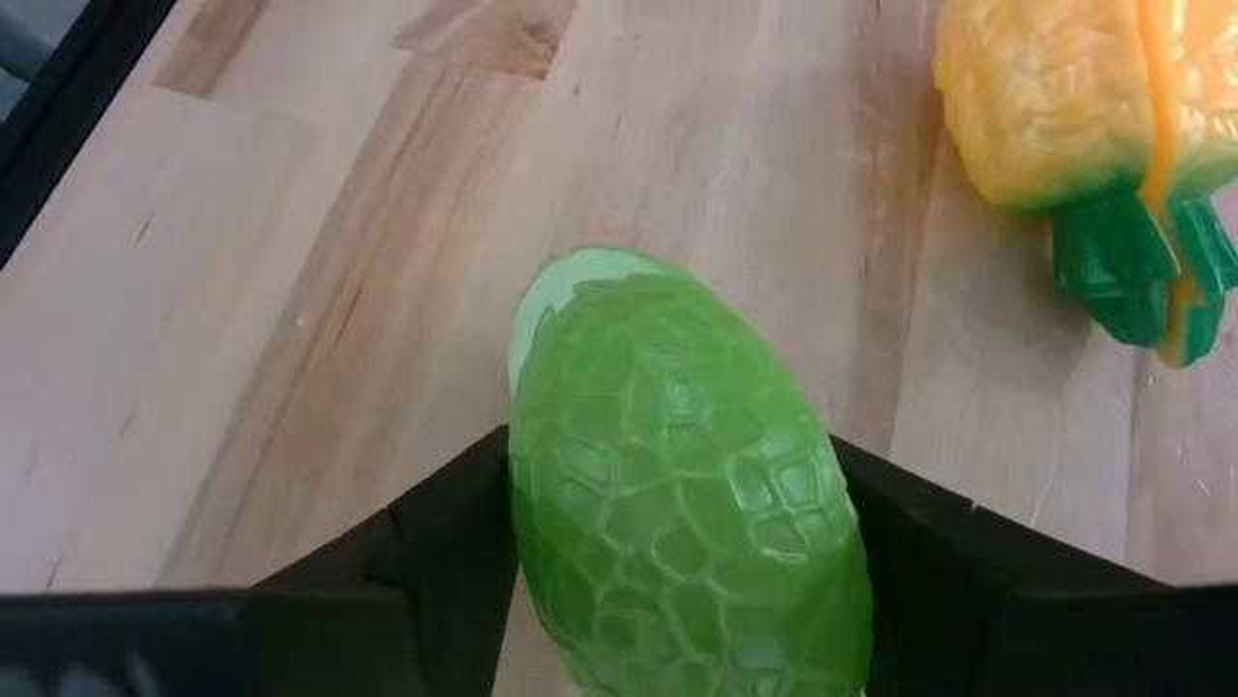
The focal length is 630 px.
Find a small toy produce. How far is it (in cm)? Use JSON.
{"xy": [685, 514], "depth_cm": 7.1}
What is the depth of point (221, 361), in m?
0.12
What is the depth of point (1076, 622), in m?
0.05
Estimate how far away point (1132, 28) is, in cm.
9.4
